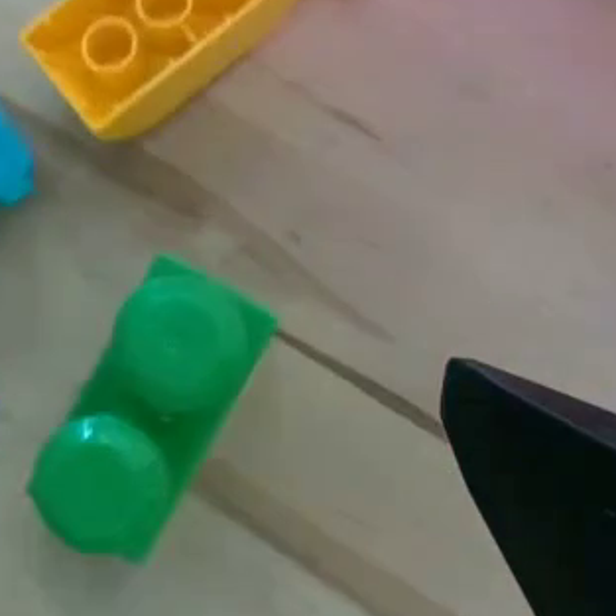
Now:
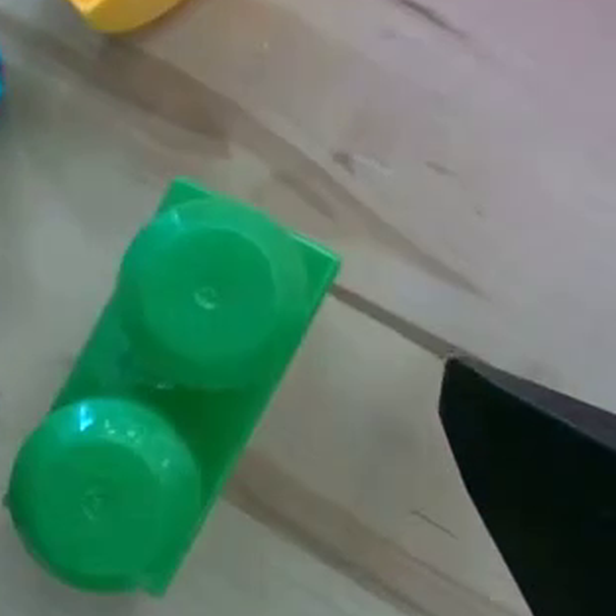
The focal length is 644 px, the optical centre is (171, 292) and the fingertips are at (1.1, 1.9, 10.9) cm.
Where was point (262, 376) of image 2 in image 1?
[212, 402]
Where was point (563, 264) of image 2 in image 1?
[456, 319]
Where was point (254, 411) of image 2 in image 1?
[211, 428]
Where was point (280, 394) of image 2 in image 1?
[234, 416]
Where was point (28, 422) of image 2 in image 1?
[46, 432]
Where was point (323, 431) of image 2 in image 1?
[273, 446]
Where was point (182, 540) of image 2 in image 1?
[155, 521]
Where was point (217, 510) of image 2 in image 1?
[186, 502]
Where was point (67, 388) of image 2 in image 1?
[77, 408]
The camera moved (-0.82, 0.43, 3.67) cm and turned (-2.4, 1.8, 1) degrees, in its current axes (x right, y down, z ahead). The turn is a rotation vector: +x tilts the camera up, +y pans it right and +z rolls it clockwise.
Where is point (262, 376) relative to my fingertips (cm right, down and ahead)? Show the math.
Match in image 1: (212, 402)
Lens distortion: small
Corrected for the turn = (212, 402) rotated by (2.4, -1.8, -1) degrees = (193, 374)
Disparity in x = 193 - 262 = -69 px
Pixels from centre = 193 - 171 = 22 px
Depth = (focal length * move right - pixels from centre * move ahead) / disparity = (644 * (-0.82) - 22 * 3.67) / (-69) = (-528.08 - 80.74) / (-69) = -608.82 / (-69) = 8.8 cm
Right of the camera = (x - centre x) * depth / focal length = (262 - 171) * 8.8 / 644 = 1.2 cm
Down from the camera = (y - centre y) * depth / focal length = (376 - 292) * 8.8 / 644 = 1.1 cm
Offset = (right, down, depth) - fingertips = (1.2, 1.1, 8.8) - (1.1, 1.9, 10.9) = (0.1, -0.8, -2.1) cm
Between the fingers? maybe
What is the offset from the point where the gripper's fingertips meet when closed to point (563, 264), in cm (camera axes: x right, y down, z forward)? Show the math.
Match in image 1: (456, 319)
Lens distortion: small
Corrected for the turn = (456, 319) rotated by (2.4, -1.8, -1) degrees = (432, 287)
Disparity in x = 432 - 563 = -131 px
Pixels from centre = 432 - 171 = 261 px
Depth = (focal length * move right - pixels from centre * move ahead) / disparity = (644 * (-0.82) - 261 * 3.67) / (-131) = (-528.08 - 957.87) / (-131) = -1485.95 / (-131) = 11.3 cm
Right of the camera = (x - centre x) * depth / focal length = (563 - 171) * 11.3 / 644 = 6.9 cm
Down from the camera = (y - centre y) * depth / focal length = (264 - 292) * 11.3 / 644 = -0.5 cm
Offset = (right, down, depth) - fingertips = (6.9, -0.5, 11.3) - (1.1, 1.9, 10.9) = (5.8, -2.4, 0.4) cm
Between the fingers? no
